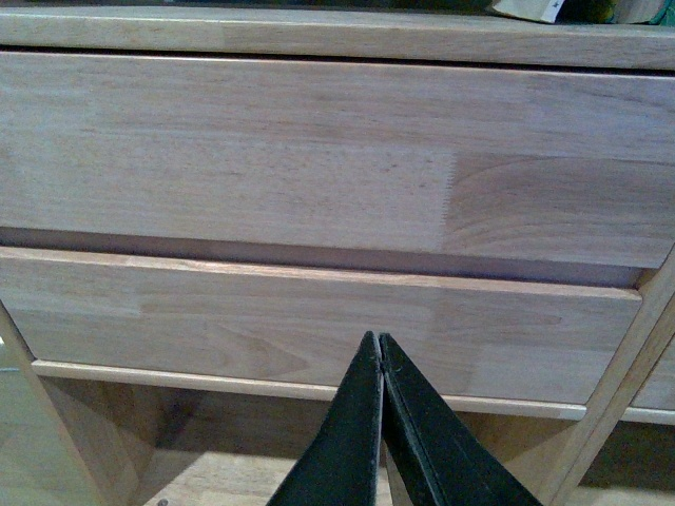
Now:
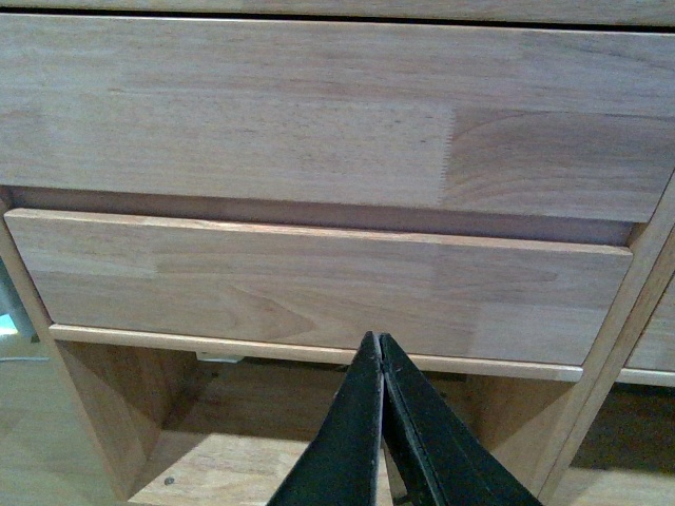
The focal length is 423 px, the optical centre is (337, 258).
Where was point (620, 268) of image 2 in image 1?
[629, 312]
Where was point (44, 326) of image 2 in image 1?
[26, 362]
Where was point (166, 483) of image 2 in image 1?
[159, 505]
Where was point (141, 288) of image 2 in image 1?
[126, 327]
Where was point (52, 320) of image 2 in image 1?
[34, 357]
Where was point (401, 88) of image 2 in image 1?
[398, 131]
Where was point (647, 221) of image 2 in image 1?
[658, 267]
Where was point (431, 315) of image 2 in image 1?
[430, 356]
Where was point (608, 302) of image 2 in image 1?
[614, 344]
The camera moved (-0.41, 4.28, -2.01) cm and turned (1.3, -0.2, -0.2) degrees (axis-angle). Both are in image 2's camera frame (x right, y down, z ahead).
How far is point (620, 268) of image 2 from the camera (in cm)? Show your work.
Same point in image 1: (629, 312)
Lens distortion: small
With the camera's turn undone = (629, 312) rotated by (-1.3, 0.2, 0.2) degrees = (632, 323)
Parallax in y = 323 − 268 = 55 px
Pixels from centre = 323 − 258 = 65 px
Depth = (focal length × move down − pixels from centre × move ahead) ÷ parallax = (423 × 4.28 − 65 × (-2.01)) ÷ 55 = (1810.44 − (-130.65)) ÷ 55 = 1941.09 ÷ 55 = 35.3 cm
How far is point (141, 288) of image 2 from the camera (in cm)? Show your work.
Same point in image 1: (126, 327)
Lens distortion: small
With the camera's turn undone = (126, 327) rotated by (-1.3, 0.2, 0.2) degrees = (127, 336)
Parallax in y = 336 − 288 = 48 px
Pixels from centre = 336 − 258 = 78 px
Depth = (focal length × move down − pixels from centre × move ahead) ÷ parallax = (423 × 4.28 − 78 × (-2.01)) ÷ 48 = (1810.44 − (-156.78)) ÷ 48 = 1967.22 ÷ 48 = 41.0 cm
